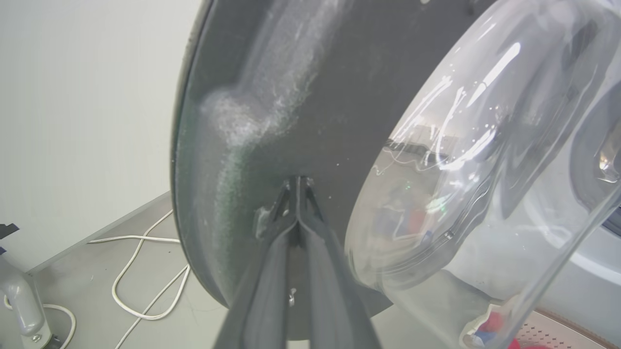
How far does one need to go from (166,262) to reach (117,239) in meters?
0.23

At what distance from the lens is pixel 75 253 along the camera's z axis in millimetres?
723

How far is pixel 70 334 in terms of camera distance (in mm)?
524

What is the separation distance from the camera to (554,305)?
0.44 meters

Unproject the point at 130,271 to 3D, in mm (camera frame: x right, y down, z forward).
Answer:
(-505, 298, 660)

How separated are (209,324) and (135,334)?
17.0cm

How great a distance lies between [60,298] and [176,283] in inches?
12.58

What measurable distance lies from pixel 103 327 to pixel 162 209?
1.334 ft

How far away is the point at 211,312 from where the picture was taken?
1.862 feet

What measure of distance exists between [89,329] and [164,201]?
1.462 ft

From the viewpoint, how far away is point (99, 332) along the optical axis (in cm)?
53.1

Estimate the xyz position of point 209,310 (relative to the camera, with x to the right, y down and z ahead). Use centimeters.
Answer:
(-24.0, 35.0, 57.1)

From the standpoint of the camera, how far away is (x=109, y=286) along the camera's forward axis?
2.059 ft

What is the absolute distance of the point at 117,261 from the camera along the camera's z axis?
691 millimetres

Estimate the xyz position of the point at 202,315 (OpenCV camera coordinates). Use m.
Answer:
(-0.256, 0.359, 0.563)

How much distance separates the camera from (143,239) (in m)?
0.75

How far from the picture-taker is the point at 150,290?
611 mm
